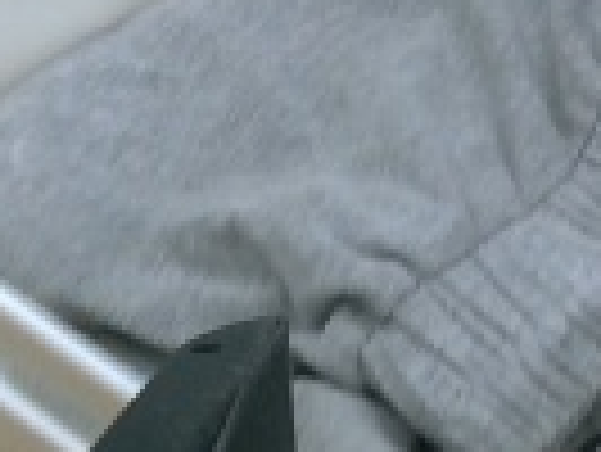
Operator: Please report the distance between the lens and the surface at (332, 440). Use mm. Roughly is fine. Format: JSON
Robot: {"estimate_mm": 196}
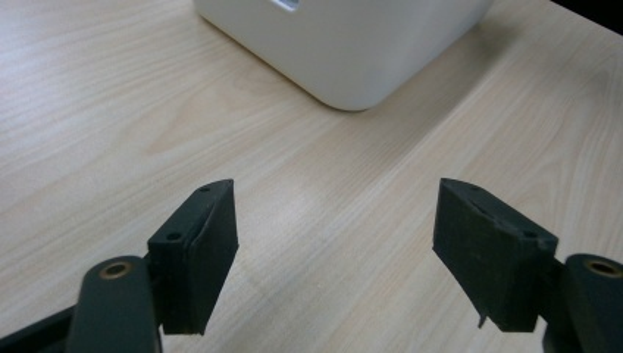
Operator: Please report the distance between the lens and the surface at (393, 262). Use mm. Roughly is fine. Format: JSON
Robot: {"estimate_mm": 166}
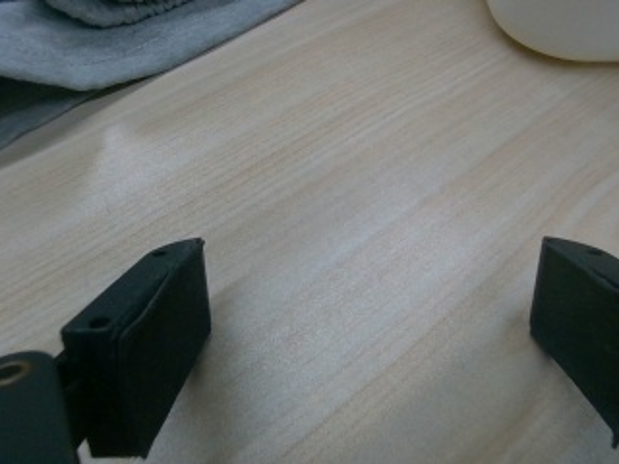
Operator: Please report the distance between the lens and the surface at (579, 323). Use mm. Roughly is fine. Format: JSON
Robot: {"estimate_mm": 73}
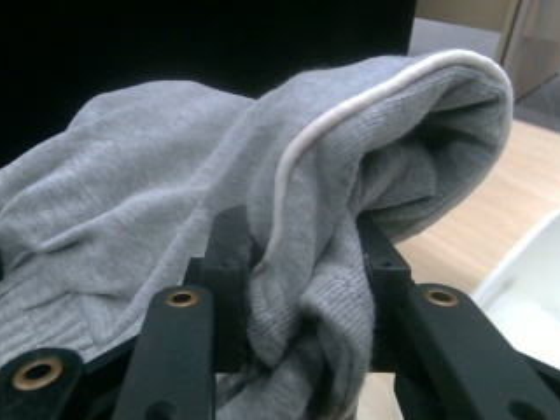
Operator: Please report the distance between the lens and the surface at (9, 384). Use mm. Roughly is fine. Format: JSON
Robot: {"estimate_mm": 49}
